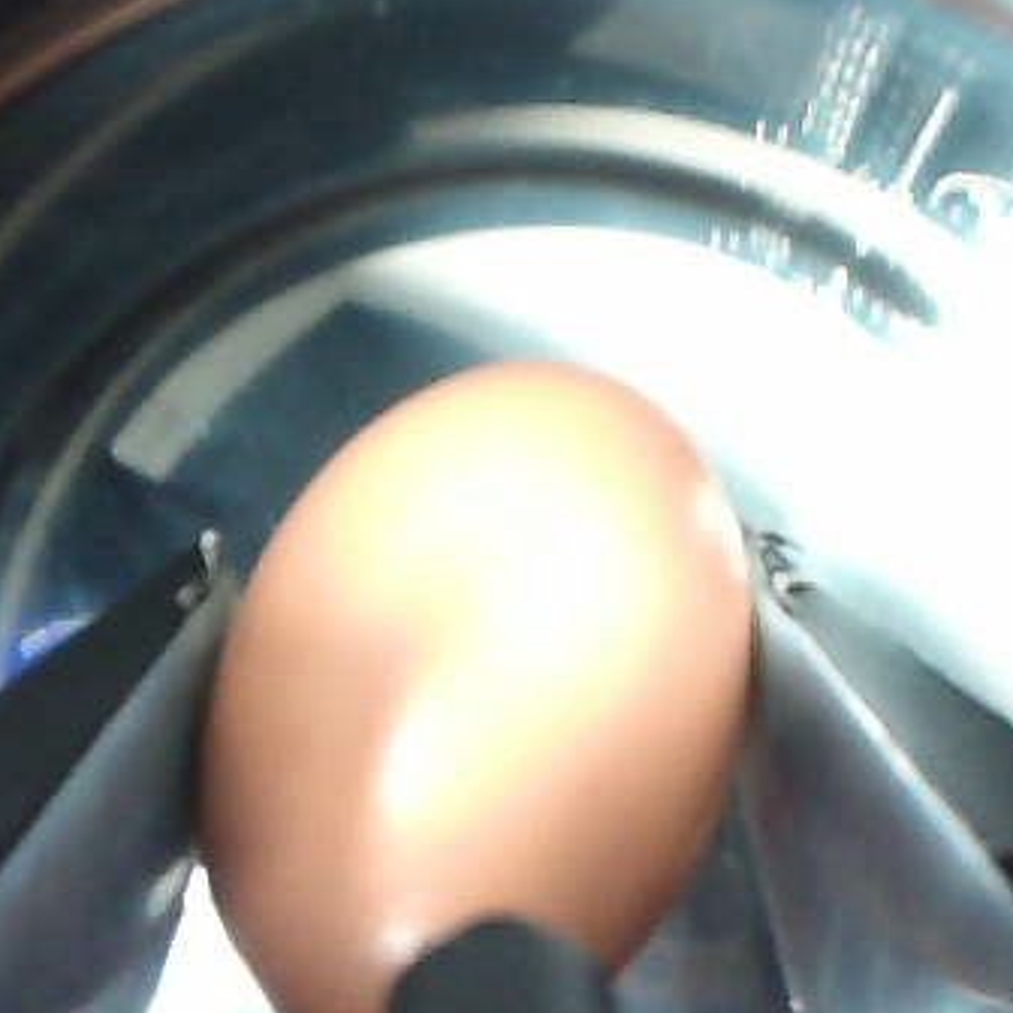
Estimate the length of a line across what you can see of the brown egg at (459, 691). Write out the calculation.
True size ≈ 4.6 cm
Edges: (203, 767), (750, 607)
Size in pixels = √((750 − 203)² + (767 − 607)²) = 570 px
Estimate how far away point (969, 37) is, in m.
0.147
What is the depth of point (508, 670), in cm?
9.9
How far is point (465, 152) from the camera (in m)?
0.182
